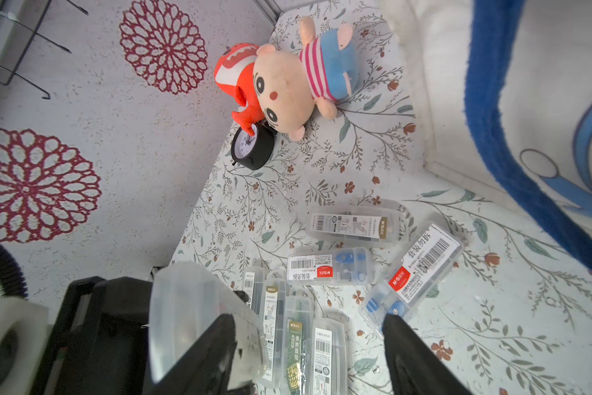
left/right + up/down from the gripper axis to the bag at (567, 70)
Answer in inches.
Right 4.2 inches / up 3.6 inches.

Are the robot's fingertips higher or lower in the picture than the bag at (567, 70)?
Lower.

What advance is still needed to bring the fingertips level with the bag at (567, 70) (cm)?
4.5 centimetres.

